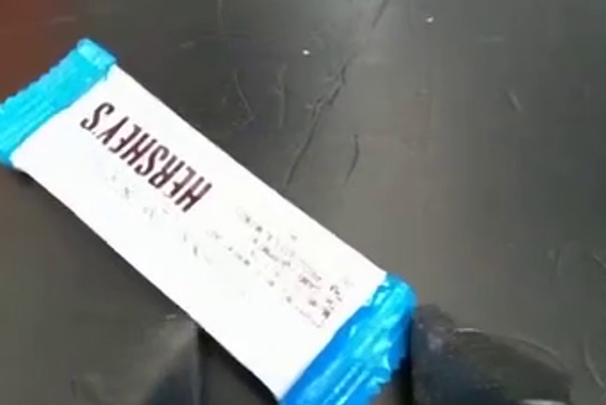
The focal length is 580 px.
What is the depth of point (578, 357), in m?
0.10
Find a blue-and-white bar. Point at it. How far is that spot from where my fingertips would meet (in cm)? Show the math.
Where the fingertips would meet: pixel (301, 345), depth ≈ 10.9 cm
Blue-and-white bar: pixel (196, 238), depth ≈ 10.9 cm
Forward = object depth - fingertip depth = 10.9 - 10.9 = 0.0 cm
Right of the fingertips ≈ -2.0 cm
Down from the fingertips ≈ -2.0 cm
Total distance = √(forward² + right² + down²) = √(0.0² + (-2.0)² + (-2.0)²) = 2.8 cm
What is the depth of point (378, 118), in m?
0.12
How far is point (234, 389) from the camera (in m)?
0.10
